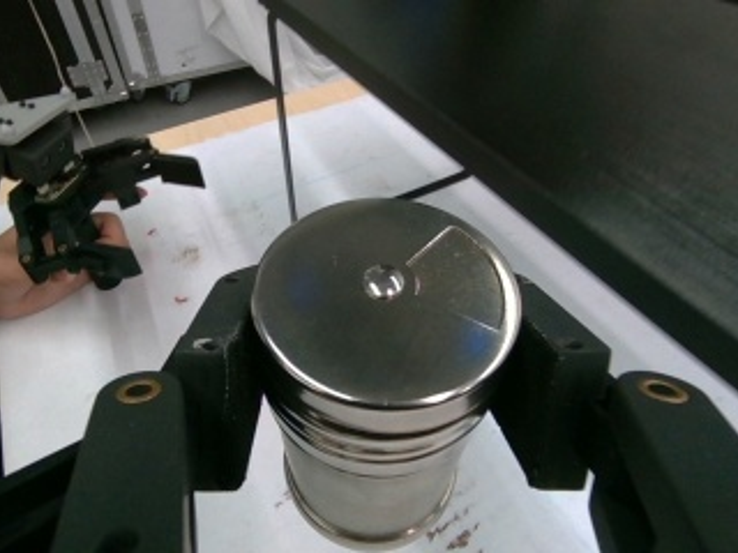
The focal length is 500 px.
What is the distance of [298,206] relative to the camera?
19.80 inches

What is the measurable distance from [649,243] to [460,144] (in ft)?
0.252

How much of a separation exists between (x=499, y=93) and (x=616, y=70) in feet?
0.191

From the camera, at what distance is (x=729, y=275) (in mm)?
148

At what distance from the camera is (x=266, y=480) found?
315mm

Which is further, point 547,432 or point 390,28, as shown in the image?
point 390,28

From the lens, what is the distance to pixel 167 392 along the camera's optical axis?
0.062 m

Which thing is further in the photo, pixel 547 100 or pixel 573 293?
pixel 573 293

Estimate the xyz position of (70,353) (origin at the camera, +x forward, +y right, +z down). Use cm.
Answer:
(37.5, -23.6, 6.1)

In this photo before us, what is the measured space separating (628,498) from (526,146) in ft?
0.484

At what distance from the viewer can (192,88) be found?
1969 mm

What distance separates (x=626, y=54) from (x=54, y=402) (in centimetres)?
41.4

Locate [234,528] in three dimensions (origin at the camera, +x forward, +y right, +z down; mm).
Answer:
(295, -81, 152)

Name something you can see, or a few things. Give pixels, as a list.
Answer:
- steel canister [386, 346]

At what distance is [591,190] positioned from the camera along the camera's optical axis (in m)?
0.173

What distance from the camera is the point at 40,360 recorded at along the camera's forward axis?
370 millimetres

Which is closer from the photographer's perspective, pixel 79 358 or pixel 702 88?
pixel 702 88

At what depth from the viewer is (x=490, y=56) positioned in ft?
0.792
